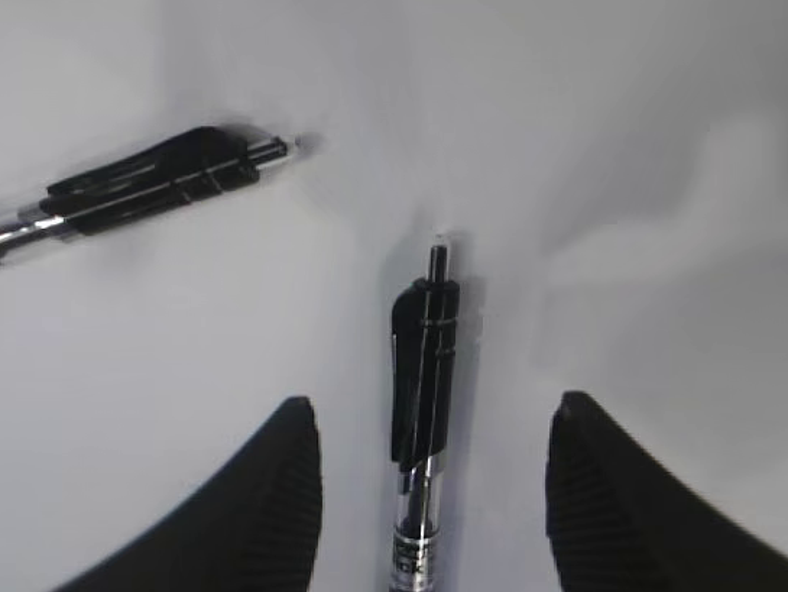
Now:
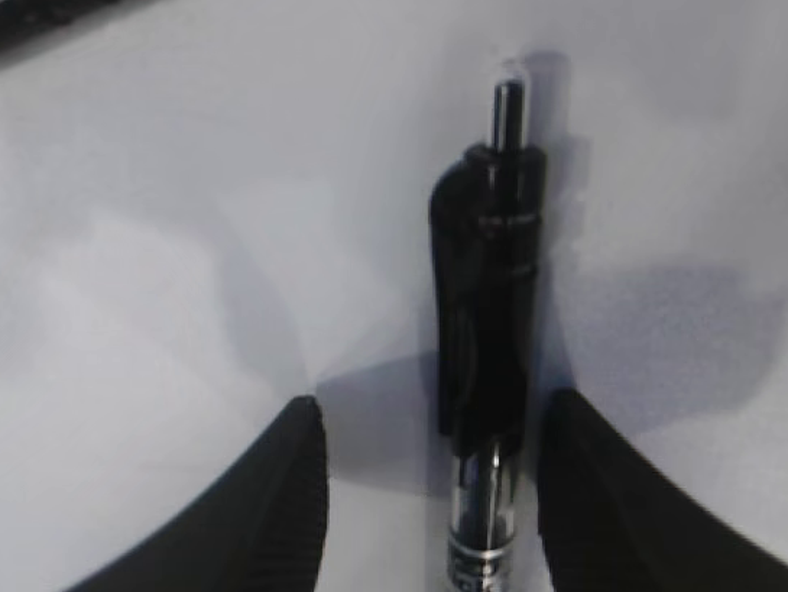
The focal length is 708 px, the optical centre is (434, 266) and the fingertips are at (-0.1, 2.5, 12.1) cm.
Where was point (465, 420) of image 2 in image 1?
[407, 450]
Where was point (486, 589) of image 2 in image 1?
[418, 569]
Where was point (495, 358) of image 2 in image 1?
[427, 403]
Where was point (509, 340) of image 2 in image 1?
[436, 393]
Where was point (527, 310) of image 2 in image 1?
[447, 375]
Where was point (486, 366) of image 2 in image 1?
[422, 409]
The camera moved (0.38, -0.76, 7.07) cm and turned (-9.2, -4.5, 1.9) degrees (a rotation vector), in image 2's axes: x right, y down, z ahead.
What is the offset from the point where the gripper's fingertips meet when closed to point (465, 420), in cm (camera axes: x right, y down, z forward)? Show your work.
Match in image 1: (407, 450)
Lens distortion: small
Without the rotation = (407, 450) rotated by (9.2, 4.5, -1.9) degrees = (467, 332)
Shift in y = 332 - 420 = -88 px
Pixels from centre = 332 - 266 = 66 px
Depth = (focal length · move down - pixels from centre · move ahead) / shift = (708 · (-0.76) - 66 · 7.07) / (-88) = (-538.08 - 466.62) / (-88) = -1004.7 / (-88) = 11.4 cm
Right of the camera = (x - centre x) · depth / focal length = (465 - 434) · 11.4 / 708 = 0.5 cm
Down from the camera = (y - centre y) · depth / focal length = (420 - 266) · 11.4 / 708 = 2.5 cm
From the fingertips = (right, down, depth) - fingertips = (0.5, 2.5, 11.4) - (-0.1, 2.5, 12.1) = (0.6, 0.0, -0.7) cm
Is that point where the fingertips would close? yes
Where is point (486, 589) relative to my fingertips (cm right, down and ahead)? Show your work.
Match in image 1: (418, 569)
Lens distortion: small
Without the rotation = (418, 569) rotated by (9.2, 4.5, -1.9) degrees = (481, 442)
Shift in y = 442 - 589 = -147 px
Pixels from centre = 442 - 266 = 176 px
Depth = (focal length · move down - pixels from centre · move ahead) / shift = (708 · (-0.76) - 176 · 7.07) / (-147) = (-538.08 - 1244.32) / (-147) = -1782.4 / (-147) = 12.1 cm
Right of the camera = (x - centre x) · depth / focal length = (486 - 434) · 12.1 / 708 = 0.9 cm
Down from the camera = (y - centre y) · depth / focal length = (589 - 266) · 12.1 / 708 = 5.5 cm
From the fingertips = (right, down, depth) - fingertips = (0.9, 5.5, 12.1) - (-0.1, 2.5, 12.1) = (1.0, 3.0, 0.0) cm
Is that point where the fingertips would close? no
